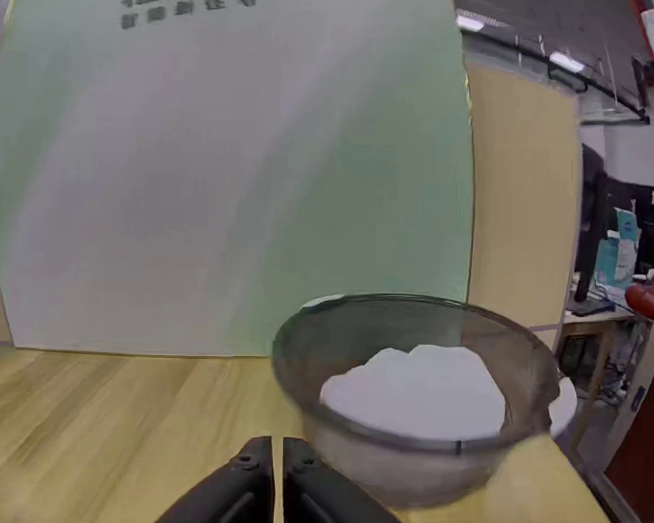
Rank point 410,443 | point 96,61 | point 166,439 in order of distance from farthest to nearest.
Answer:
1. point 96,61
2. point 166,439
3. point 410,443

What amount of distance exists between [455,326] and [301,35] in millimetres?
598

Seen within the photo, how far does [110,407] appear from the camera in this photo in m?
0.432

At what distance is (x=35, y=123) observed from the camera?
47.0cm

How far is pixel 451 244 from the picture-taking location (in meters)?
0.601

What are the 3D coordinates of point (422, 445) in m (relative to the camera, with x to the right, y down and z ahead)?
(0.096, 0.168, 0.260)

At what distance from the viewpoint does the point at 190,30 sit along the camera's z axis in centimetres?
49.7

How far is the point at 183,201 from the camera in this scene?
54.3cm

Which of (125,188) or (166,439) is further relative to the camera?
(125,188)

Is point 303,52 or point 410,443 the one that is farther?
point 303,52

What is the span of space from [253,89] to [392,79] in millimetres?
257

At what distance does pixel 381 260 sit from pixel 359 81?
1.112 ft

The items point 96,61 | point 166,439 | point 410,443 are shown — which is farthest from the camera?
point 96,61

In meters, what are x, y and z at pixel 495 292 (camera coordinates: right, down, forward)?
(0.385, 0.058, 0.668)

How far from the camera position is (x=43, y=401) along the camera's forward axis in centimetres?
40.3

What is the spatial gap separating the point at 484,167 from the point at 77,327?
94.3cm

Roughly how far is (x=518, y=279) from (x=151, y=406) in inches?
32.30

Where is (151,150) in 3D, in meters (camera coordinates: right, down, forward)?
(-0.320, -0.220, 0.523)

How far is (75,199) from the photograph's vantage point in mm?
512

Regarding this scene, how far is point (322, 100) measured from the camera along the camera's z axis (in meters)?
0.545

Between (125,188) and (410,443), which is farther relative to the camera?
(125,188)

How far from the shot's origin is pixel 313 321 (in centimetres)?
49.8

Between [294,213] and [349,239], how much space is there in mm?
110
